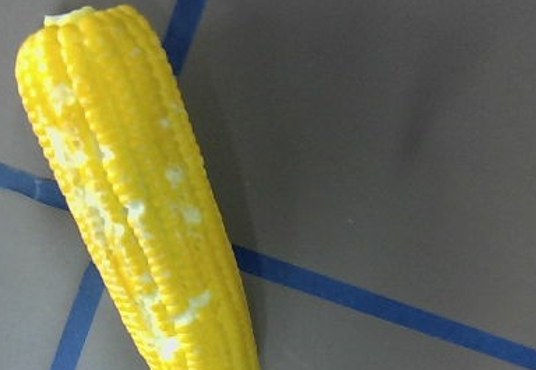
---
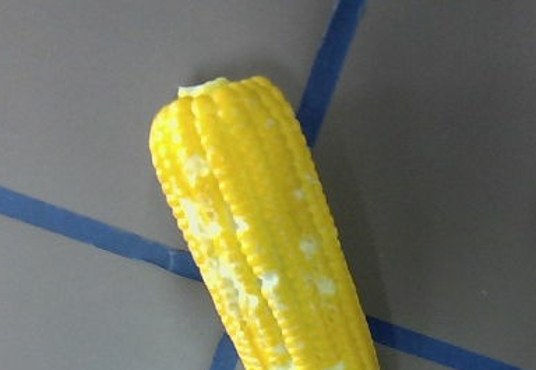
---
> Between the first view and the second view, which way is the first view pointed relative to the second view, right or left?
right
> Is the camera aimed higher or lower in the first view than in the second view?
lower
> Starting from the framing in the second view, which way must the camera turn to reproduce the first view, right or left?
right
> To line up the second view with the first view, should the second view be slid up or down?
up
